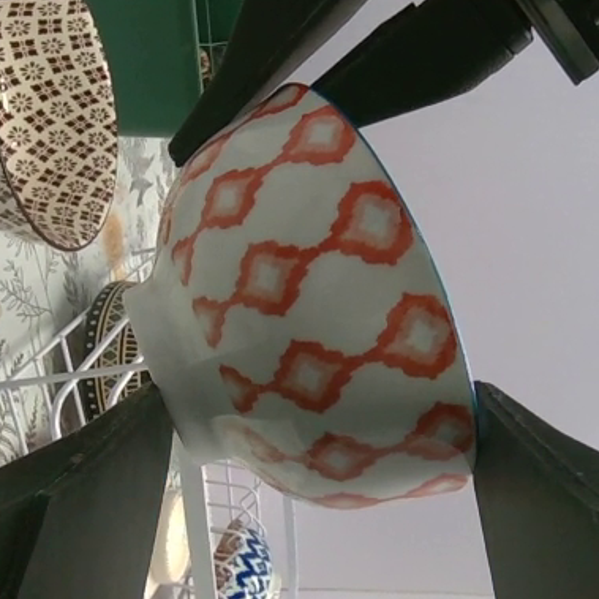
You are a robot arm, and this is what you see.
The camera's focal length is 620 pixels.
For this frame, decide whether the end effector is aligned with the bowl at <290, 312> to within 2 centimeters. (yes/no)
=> no
